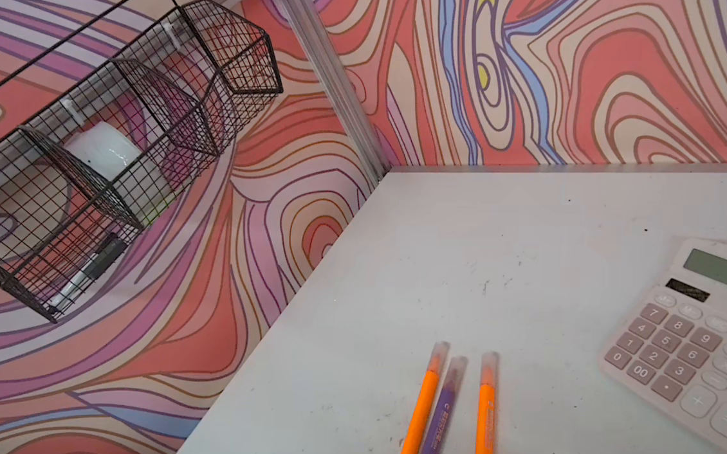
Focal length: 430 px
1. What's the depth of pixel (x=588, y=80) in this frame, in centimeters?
56 cm
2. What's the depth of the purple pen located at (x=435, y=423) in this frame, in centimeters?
41 cm
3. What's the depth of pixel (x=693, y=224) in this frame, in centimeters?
45 cm
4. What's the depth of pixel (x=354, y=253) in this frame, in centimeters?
71 cm
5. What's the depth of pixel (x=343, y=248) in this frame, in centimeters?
73 cm
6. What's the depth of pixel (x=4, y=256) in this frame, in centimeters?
48 cm
